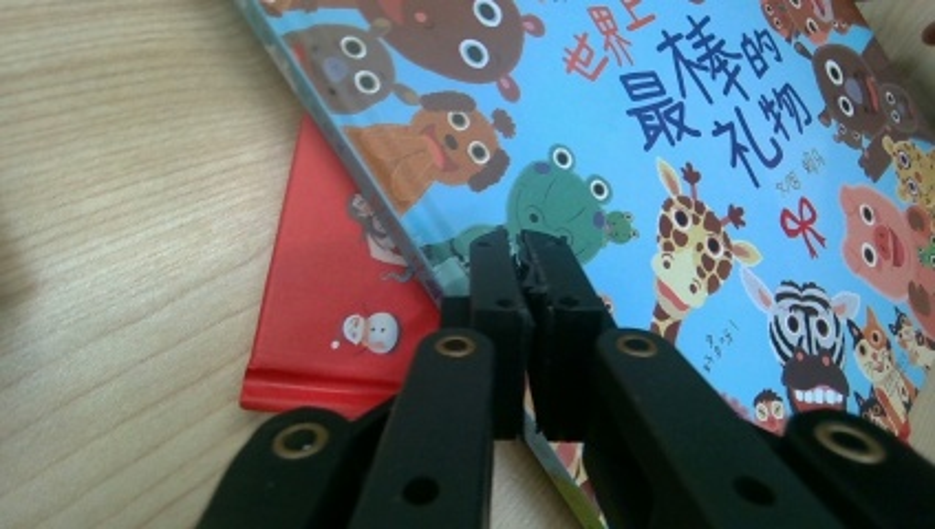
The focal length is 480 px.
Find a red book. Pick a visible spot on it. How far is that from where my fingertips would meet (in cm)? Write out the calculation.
Where the fingertips would meet: pixel (511, 291), depth ≈ 11.2 cm
Red book: pixel (320, 298), depth ≈ 11.0 cm
Forward = object depth - fingertip depth = 11.0 - 11.2 = -0.2 cm
Right of the fingertips ≈ -4.4 cm
Down from the fingertips ≈ 0.1 cm
Distance = sqrt(forward^2 + right^2 + down^2) = sqrt((-0.2)^2 + (-4.4)^2 + 0.1^2) = 4.4 cm
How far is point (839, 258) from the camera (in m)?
0.18
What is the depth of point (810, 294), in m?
0.17
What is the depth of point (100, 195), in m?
0.11
